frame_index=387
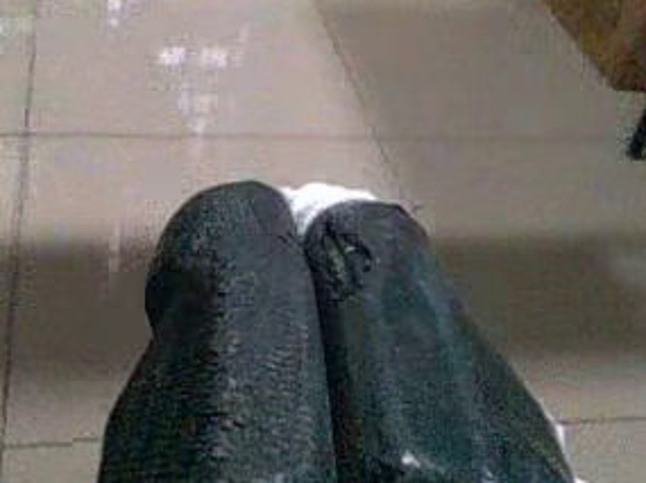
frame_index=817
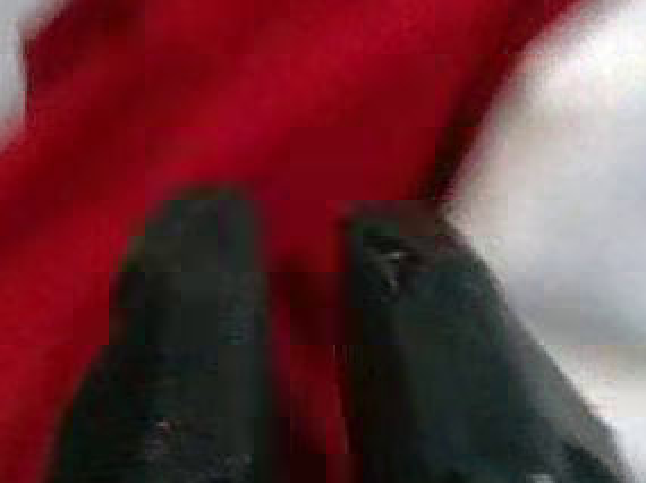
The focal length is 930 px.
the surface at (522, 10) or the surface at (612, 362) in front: the surface at (612, 362)
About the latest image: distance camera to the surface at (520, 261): 10 centimetres
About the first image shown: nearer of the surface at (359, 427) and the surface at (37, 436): the surface at (359, 427)
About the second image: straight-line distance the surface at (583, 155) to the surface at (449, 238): 3 centimetres
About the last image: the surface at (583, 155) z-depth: 10 centimetres
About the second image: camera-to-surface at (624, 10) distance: 12 centimetres
